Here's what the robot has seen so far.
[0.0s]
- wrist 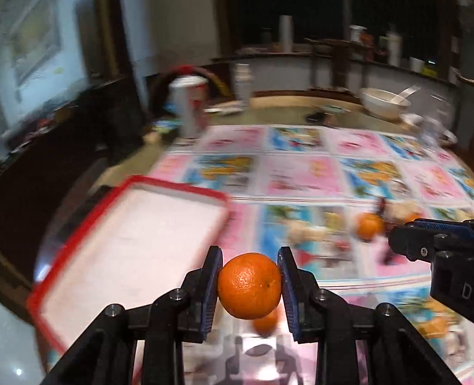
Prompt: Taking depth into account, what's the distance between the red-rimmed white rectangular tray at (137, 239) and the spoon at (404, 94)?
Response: approx. 0.971 m

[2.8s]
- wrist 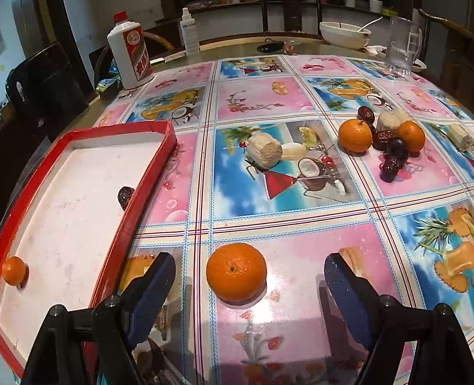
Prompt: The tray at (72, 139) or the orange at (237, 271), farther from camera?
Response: the tray

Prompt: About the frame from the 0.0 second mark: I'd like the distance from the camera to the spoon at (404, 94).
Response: approx. 0.618 m

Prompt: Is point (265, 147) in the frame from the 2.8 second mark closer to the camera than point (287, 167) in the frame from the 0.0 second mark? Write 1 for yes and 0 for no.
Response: 1

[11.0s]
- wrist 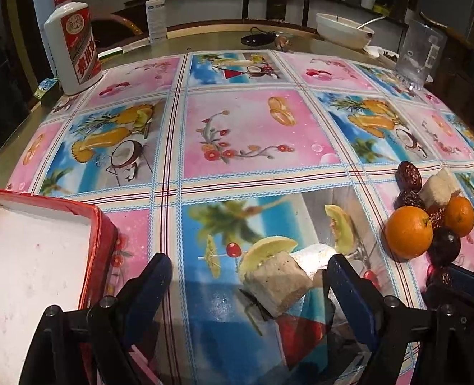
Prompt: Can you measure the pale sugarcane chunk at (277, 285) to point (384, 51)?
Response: approx. 0.740 m

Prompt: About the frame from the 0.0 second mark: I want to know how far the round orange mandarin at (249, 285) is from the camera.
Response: approx. 0.087 m

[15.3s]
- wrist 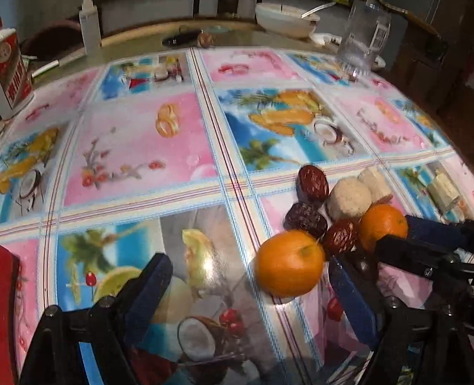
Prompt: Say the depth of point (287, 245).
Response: approx. 0.101 m

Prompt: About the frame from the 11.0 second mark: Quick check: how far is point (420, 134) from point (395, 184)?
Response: approx. 0.134 m

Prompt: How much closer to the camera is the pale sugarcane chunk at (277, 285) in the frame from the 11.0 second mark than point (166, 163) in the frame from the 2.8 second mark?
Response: 0.132 m

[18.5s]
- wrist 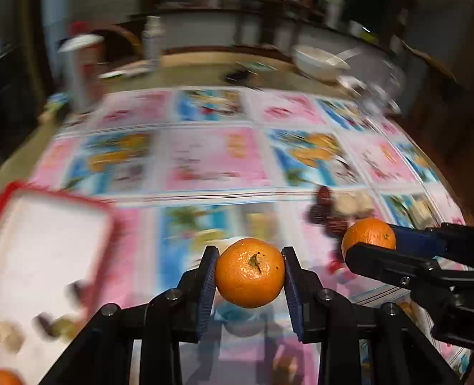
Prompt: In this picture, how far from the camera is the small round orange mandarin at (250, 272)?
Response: approx. 0.092 m

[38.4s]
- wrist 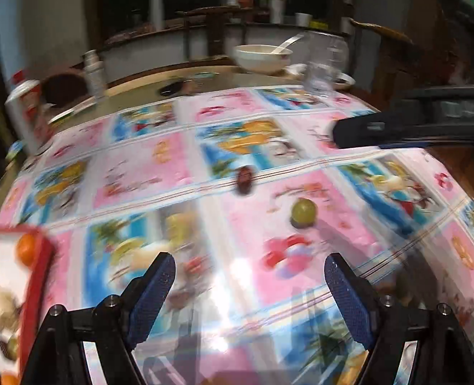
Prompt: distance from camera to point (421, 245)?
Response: approx. 0.171 m

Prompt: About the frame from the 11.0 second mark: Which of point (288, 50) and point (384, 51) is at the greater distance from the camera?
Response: point (384, 51)

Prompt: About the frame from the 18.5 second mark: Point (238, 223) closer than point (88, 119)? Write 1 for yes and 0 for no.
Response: 1

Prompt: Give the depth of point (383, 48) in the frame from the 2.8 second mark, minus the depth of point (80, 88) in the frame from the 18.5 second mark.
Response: 0.218 m

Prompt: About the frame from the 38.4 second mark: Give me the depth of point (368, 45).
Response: approx. 0.811 m

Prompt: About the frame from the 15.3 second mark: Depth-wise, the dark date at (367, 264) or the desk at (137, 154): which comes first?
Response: the dark date

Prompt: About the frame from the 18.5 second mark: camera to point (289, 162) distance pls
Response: approx. 0.299 m

